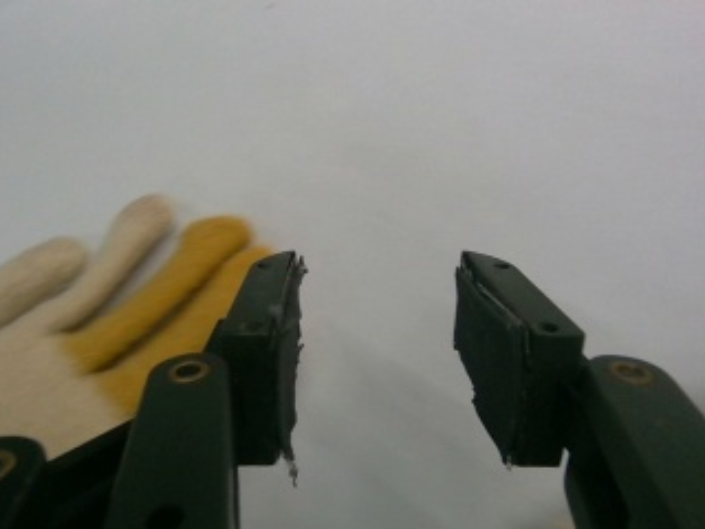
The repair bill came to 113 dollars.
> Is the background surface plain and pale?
Yes, it is.
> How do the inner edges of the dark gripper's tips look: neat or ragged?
They look ragged, with torn bits sticking out.
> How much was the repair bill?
113 dollars
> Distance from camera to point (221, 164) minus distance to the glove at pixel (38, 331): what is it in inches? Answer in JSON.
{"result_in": 1.9}
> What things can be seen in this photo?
A dark two-fingered gripper and cream and yellow fabric gloves on a pale surface.
